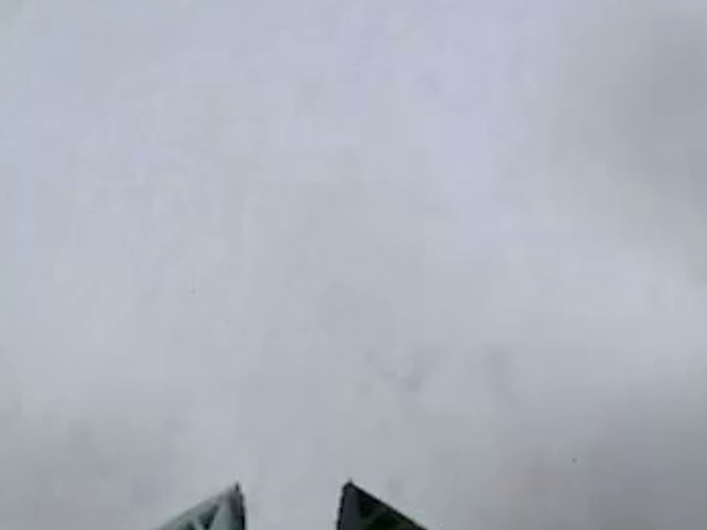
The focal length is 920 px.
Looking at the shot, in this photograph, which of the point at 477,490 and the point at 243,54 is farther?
the point at 243,54

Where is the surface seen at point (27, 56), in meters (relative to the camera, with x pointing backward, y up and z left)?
(-0.308, 0.069, 0.108)

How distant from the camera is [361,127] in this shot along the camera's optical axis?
0.28m

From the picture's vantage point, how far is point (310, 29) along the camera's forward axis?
1.012 feet

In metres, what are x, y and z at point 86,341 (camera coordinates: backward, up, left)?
(-0.249, -0.021, 0.073)

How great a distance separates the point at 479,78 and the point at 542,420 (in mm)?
115

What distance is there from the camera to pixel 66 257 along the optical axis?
0.26 metres

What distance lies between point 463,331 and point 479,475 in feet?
0.13

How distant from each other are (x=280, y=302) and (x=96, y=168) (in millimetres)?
76

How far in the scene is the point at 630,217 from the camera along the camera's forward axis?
26.4 cm

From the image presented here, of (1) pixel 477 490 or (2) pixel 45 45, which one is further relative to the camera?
(2) pixel 45 45

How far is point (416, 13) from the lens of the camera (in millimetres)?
310

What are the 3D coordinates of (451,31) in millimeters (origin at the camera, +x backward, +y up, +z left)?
(-305, 74, -31)

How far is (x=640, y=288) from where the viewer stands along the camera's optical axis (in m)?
0.25

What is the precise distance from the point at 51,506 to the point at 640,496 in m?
0.14

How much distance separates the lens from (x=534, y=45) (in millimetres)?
300

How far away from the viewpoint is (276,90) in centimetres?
29.5

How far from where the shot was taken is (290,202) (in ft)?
0.89

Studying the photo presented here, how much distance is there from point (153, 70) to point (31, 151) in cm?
4.8

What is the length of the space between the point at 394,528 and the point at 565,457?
0.12 meters
